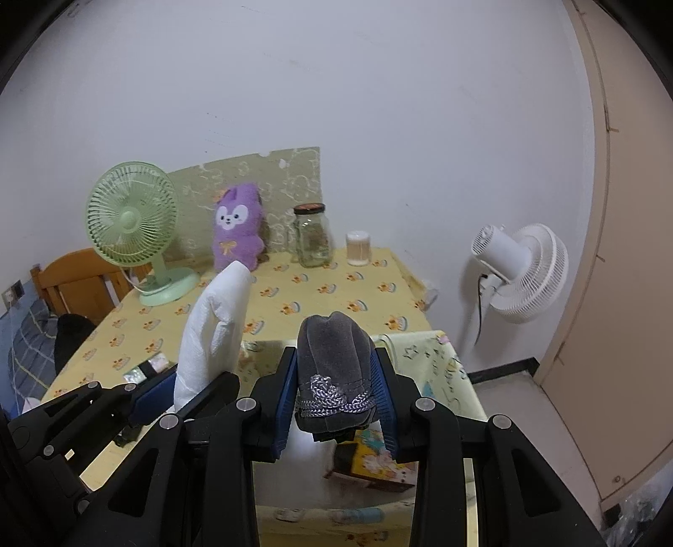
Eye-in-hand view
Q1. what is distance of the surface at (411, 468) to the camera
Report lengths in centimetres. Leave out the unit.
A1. 17.2

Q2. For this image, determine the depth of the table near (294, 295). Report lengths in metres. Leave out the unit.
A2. 0.509

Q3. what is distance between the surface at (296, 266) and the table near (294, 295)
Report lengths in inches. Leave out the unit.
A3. 5.2

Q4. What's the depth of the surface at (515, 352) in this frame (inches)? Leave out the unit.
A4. 39.8

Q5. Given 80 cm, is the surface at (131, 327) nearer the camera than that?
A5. Yes

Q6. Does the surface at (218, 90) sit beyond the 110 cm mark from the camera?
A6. No

